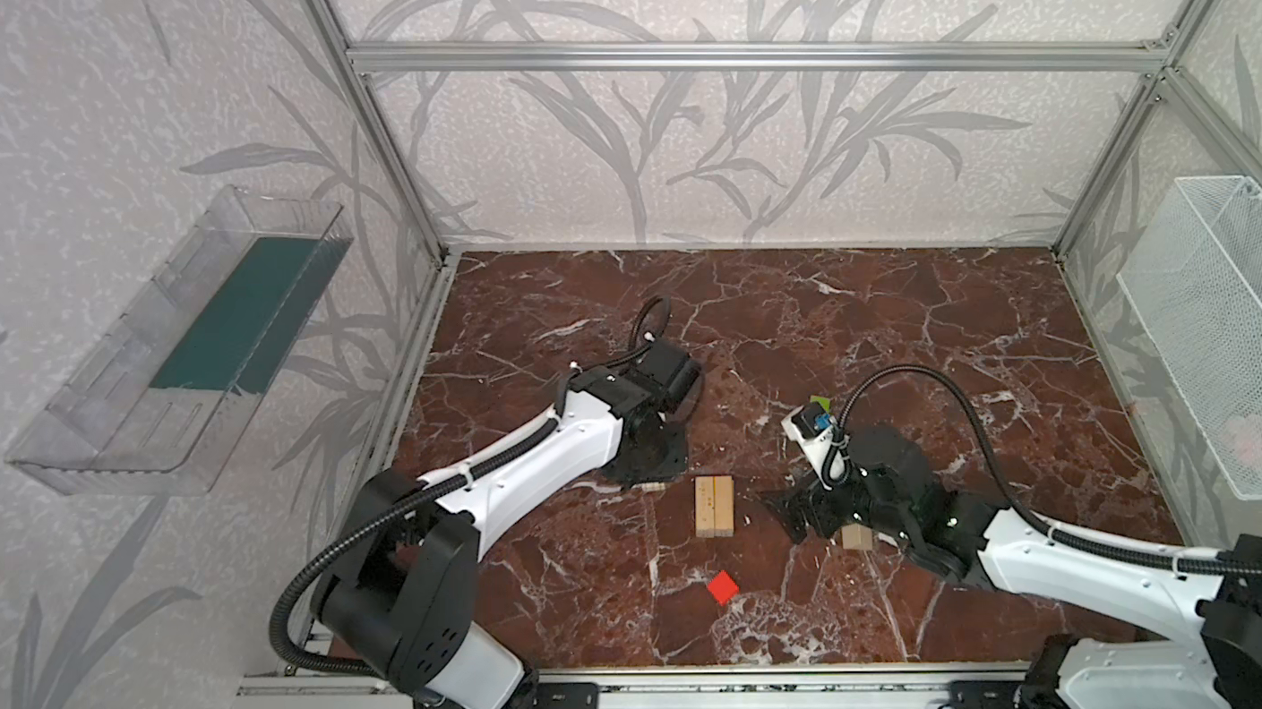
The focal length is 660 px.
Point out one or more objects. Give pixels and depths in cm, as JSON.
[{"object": "red block", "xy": [723, 586], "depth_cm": 84.9}]
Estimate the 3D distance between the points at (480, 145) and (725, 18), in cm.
46.3
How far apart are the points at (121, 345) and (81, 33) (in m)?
0.28
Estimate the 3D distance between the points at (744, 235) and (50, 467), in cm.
97.5
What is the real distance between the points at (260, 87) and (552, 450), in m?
0.65
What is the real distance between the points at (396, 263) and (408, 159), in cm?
18.3
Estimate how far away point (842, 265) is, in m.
1.23
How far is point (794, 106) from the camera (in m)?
1.06
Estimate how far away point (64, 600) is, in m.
0.58
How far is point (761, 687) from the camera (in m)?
0.79
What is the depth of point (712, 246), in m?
1.28
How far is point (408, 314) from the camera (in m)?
1.20
